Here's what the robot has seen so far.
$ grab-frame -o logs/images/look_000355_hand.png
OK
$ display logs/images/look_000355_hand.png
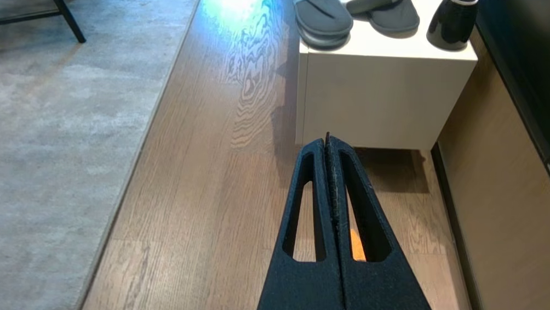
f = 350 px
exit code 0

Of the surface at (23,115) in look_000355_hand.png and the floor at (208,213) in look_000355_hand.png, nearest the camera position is the floor at (208,213) in look_000355_hand.png.
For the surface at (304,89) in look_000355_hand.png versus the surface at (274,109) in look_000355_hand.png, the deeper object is the surface at (274,109) in look_000355_hand.png.
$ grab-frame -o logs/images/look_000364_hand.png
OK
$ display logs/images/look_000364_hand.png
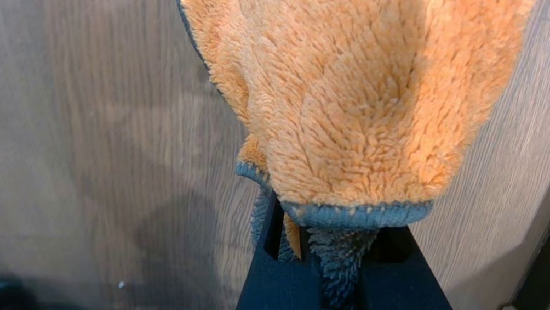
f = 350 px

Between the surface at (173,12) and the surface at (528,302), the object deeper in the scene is the surface at (528,302).
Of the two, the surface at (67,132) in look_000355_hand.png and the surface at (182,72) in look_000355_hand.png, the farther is the surface at (182,72) in look_000355_hand.png.
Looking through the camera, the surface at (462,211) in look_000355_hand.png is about 86.6 centimeters away.
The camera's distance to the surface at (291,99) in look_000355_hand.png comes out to 123.8 centimeters.
